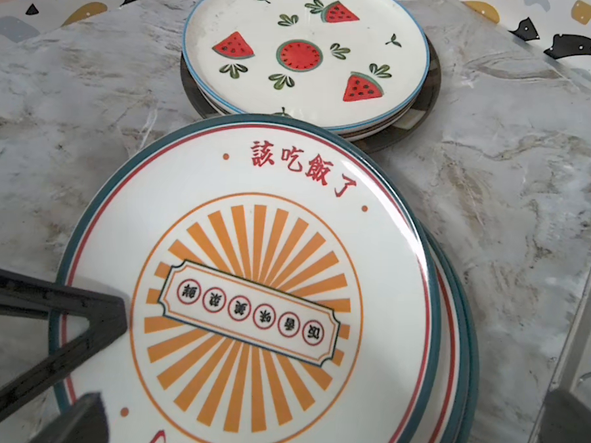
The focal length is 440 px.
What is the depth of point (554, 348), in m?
0.27
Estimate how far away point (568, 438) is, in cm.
8.3
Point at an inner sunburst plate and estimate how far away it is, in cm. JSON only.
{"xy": [254, 233], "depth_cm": 24.6}
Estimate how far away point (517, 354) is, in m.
0.27
